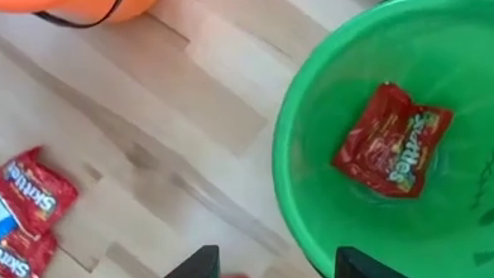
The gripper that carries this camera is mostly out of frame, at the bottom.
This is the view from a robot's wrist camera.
Which way must you shift to be aligned with the green pail at <447, 139>: left or right?
Answer: right
how far till the fingertips are even with the green pail at <447, 139>
Give it in cm.
Answer: around 22.4 cm
